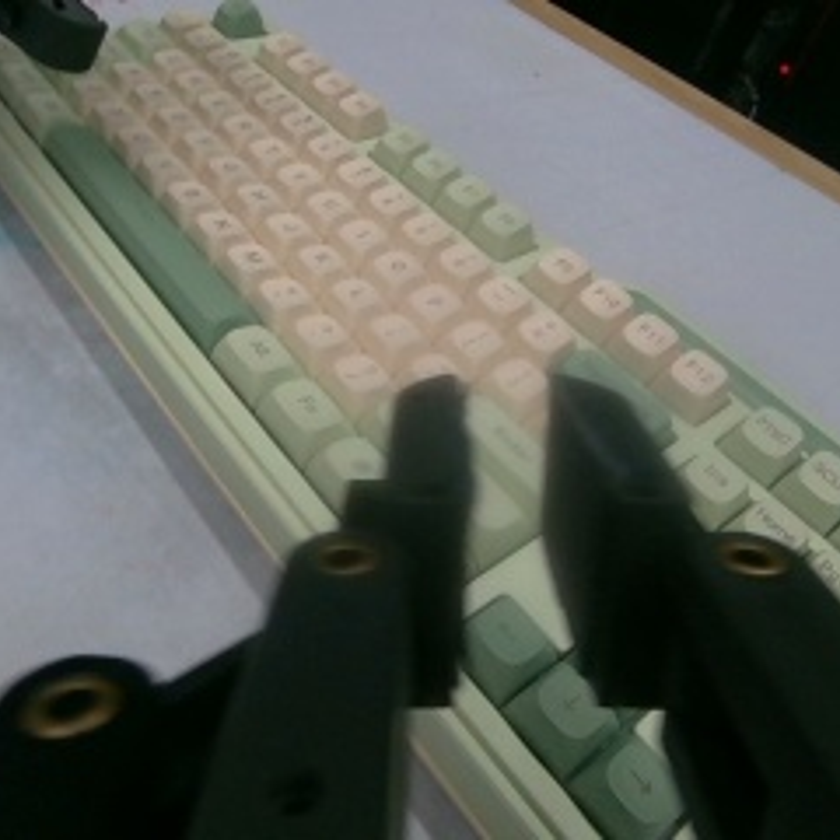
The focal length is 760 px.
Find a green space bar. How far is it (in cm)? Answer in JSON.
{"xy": [211, 309], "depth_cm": 21.1}
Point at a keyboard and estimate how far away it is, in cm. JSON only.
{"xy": [302, 267], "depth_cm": 23.2}
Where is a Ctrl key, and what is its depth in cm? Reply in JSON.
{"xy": [621, 789], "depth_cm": 14.3}
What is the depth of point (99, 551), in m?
0.184
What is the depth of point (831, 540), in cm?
20.0
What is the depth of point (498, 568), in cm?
17.9
